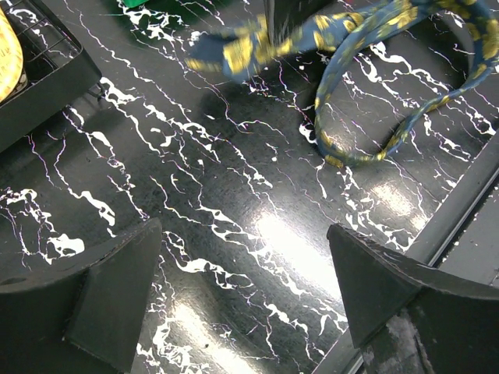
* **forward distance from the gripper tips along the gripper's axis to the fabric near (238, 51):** 8 inches.
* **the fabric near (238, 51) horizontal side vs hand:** Left.
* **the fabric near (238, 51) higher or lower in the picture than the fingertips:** Higher.
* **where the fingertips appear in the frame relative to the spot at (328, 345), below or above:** Above.
